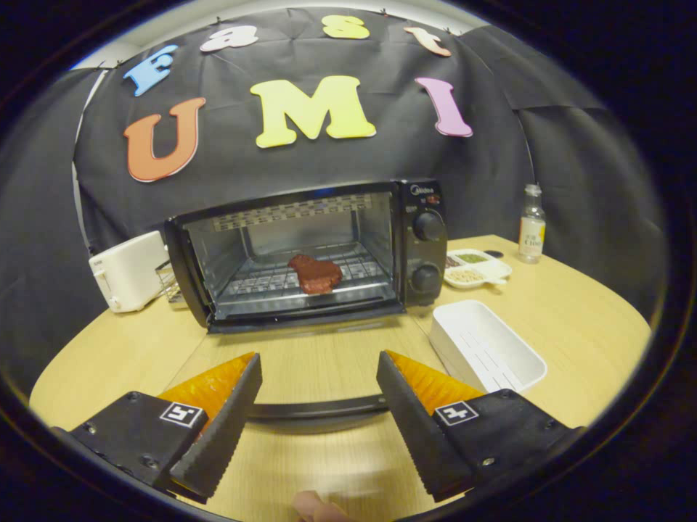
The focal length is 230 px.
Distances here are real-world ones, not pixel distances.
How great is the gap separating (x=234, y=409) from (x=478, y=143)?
3.167 ft

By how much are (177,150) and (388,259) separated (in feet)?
2.232

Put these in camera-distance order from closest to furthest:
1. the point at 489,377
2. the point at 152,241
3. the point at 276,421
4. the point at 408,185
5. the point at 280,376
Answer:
1. the point at 276,421
2. the point at 489,377
3. the point at 280,376
4. the point at 408,185
5. the point at 152,241

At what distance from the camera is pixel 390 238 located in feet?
0.926

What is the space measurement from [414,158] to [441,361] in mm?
634

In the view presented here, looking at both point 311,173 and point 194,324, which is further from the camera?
point 311,173

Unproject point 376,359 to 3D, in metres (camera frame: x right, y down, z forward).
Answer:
(0.034, 0.126, 0.239)

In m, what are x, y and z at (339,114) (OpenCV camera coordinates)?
(-0.010, -0.492, 0.556)

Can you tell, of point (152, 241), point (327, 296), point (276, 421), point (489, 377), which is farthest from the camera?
point (152, 241)

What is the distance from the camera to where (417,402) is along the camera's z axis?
80 mm

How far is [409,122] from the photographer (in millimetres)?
587

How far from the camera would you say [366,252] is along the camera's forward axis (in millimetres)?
415

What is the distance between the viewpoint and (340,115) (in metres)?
0.557

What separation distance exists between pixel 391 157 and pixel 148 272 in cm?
73.3

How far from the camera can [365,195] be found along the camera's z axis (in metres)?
0.249

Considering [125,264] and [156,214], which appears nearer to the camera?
[125,264]

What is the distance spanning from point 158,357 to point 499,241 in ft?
2.713

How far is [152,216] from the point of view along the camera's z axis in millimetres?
503

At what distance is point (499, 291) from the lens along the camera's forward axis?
13.16 inches

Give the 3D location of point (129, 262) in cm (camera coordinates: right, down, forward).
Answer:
(-45.5, 0.0, 32.6)

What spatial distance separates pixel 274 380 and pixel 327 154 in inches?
24.09

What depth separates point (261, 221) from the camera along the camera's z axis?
318mm

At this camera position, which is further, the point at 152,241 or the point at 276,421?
the point at 152,241
